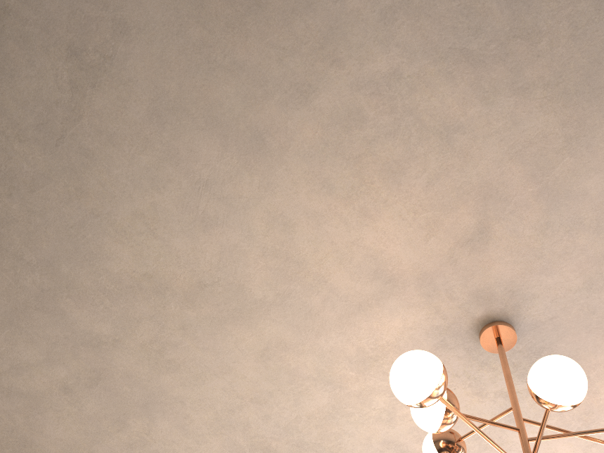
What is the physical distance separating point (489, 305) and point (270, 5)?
5.36 ft

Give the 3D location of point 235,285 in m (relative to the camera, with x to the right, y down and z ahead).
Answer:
(-0.32, 0.28, 2.99)

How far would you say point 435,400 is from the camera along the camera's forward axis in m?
1.97

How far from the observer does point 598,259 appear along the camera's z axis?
2.72 meters

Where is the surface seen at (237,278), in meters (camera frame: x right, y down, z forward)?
(-0.31, 0.25, 2.98)

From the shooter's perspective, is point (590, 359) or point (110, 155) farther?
point (590, 359)

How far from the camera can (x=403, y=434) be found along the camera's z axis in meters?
3.32

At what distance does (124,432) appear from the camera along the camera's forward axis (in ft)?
11.7

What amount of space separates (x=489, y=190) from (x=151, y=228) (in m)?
1.52

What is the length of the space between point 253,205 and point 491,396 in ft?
5.15

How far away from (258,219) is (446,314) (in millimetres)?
1004

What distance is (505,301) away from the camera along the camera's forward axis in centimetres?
286

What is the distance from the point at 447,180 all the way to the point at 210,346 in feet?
4.82

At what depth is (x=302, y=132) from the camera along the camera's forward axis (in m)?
2.61

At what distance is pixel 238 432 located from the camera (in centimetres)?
346

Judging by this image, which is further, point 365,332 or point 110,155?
point 365,332

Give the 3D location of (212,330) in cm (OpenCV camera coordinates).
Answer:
(-45, 53, 314)

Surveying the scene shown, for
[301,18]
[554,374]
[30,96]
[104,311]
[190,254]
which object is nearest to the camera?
[554,374]

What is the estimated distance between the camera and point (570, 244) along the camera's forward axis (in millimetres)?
2697

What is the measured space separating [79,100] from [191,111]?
0.48 m

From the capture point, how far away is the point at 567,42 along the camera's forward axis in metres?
2.33

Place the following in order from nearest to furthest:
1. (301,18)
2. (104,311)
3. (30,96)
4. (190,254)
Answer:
(301,18) < (30,96) < (190,254) < (104,311)
